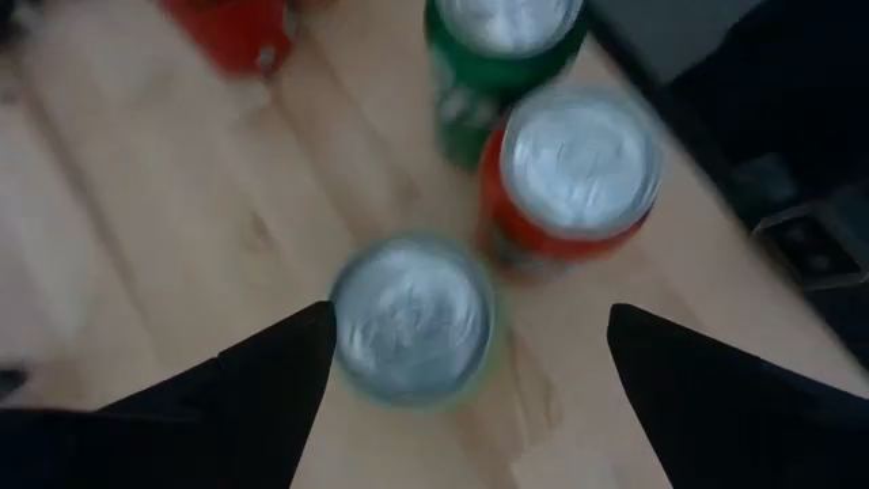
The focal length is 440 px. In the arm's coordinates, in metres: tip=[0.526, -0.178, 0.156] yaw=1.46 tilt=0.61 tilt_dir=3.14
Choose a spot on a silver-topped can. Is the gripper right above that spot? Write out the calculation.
Silver-topped can: pixel (412, 319)
Where the gripper would land: (477, 333)
Error right in the picture ≈ -0.020 m
Error up in the picture ≈ 0.005 m
Picture right, in the arm's axes = (cos(yaw), sin(yaw)) = (cos(1.46), sin(1.46)) = (0.111, 0.994)
Picture up, in the arm's axes = (-sin(yaw), cos(yaw)) = (-0.994, 0.111)
Move = error right × picture right + error up × picture up = -0.020 × (0.111, 0.994) + 0.005 × (-0.994, 0.111) = (-0.007, -0.019) m
New position = tip + move = (0.526, -0.178) + (-0.007, -0.019) = (0.519, -0.197) m
Distance to move = √((-0.007)² + (-0.019)²) = 0.02025 m
Lined up (within 0.02 m)? 0.02025 ≥ 0.02, so no
